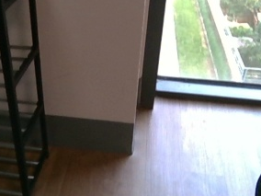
Prompt: Quick one: depth of the spot at pixel (68, 154)?
Response: 1.08 m.

Prompt: Find the distance between the spot at pixel (182, 133) and the camera.
Response: 1.21 m.

Prompt: Compute the depth of the spot at pixel (157, 104) in camera coordinates.
Response: 1.33 m.

Prompt: Is the spot at pixel (88, 179) nearer the camera than the spot at pixel (225, 127), or is it the reverse?
Response: The spot at pixel (88, 179).

Prompt: Camera-to-spot at pixel (211, 109) range?
Response: 1.34 m.

